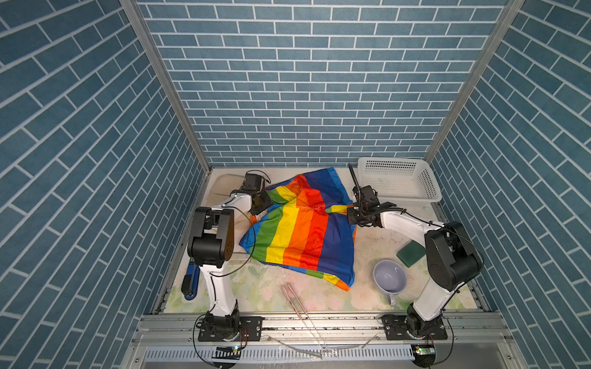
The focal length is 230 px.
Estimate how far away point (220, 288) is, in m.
0.593
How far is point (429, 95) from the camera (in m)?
0.969
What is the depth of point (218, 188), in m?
1.129
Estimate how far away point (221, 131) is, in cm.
110.1
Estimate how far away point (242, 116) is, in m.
1.036
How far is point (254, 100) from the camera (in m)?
0.979
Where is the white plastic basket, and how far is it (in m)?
(404, 181), 1.194 m
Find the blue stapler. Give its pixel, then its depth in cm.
(190, 282), 80.0 cm
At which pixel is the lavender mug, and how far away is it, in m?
(390, 276), 0.861 m
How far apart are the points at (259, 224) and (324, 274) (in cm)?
32.2
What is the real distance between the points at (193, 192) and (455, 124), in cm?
129.0
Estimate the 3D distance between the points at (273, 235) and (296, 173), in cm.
39.4
